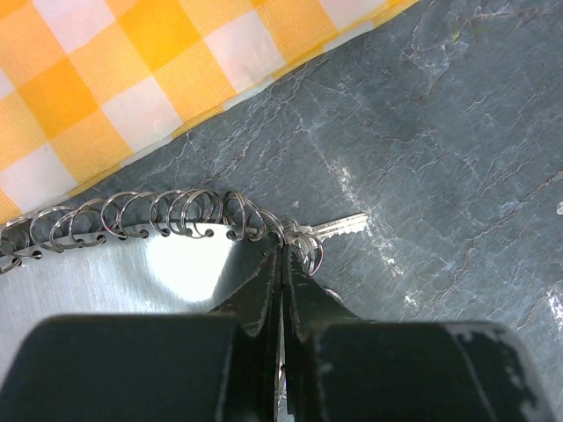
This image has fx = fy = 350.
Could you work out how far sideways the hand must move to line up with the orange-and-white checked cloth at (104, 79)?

Left 73 mm

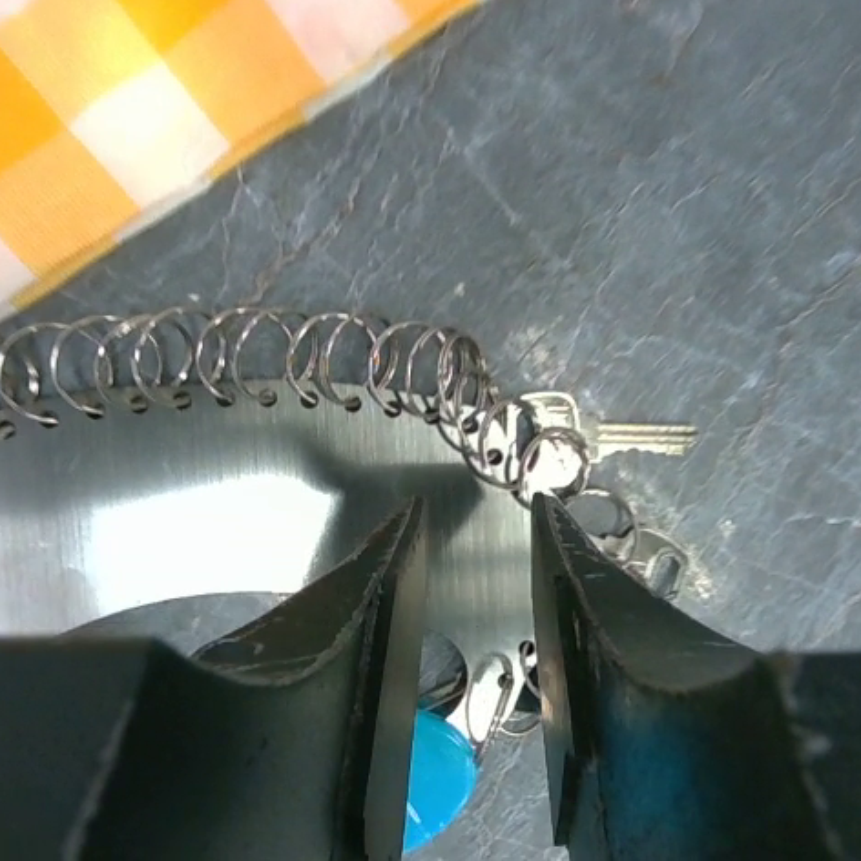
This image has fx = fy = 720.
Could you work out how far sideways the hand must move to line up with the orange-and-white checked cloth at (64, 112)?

Left 89 mm

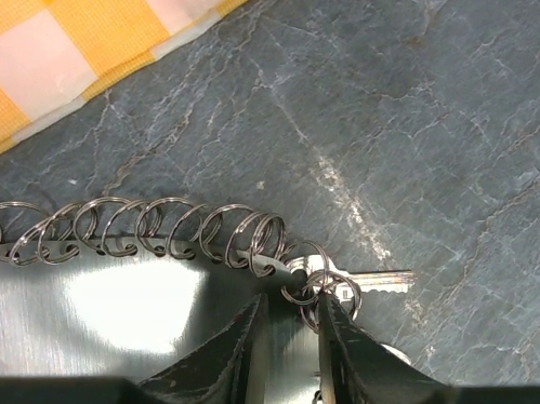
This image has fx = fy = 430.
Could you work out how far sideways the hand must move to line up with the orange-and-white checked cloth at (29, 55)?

Left 78 mm

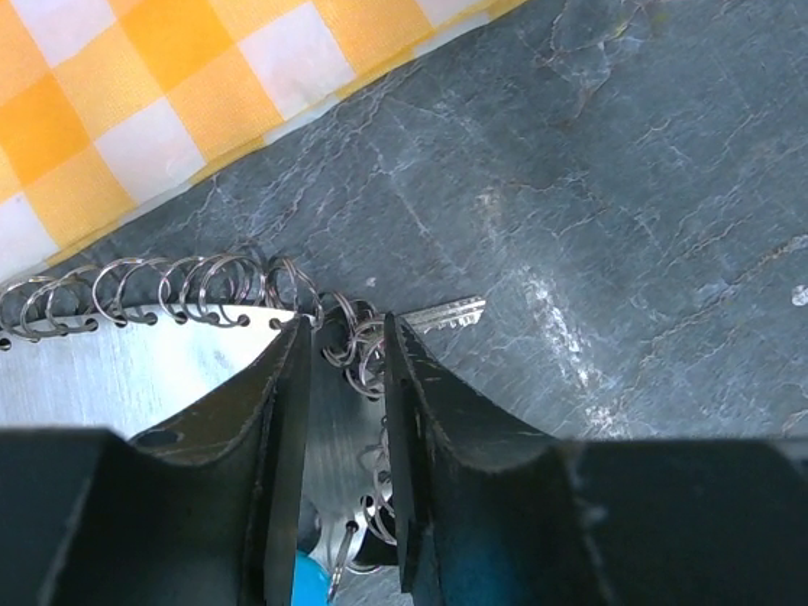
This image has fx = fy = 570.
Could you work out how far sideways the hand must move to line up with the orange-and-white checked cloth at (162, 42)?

Left 53 mm

